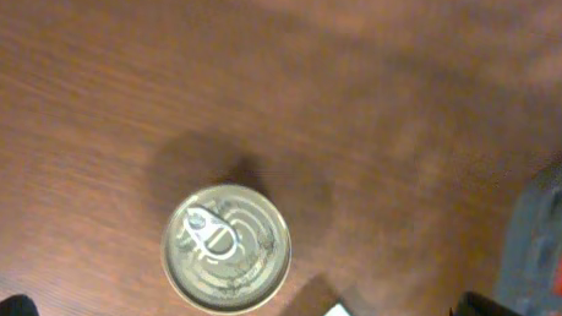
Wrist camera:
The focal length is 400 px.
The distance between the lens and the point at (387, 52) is 28.0 centimetres.
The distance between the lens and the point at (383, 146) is 27.6 centimetres.
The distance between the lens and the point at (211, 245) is 23.3 centimetres.
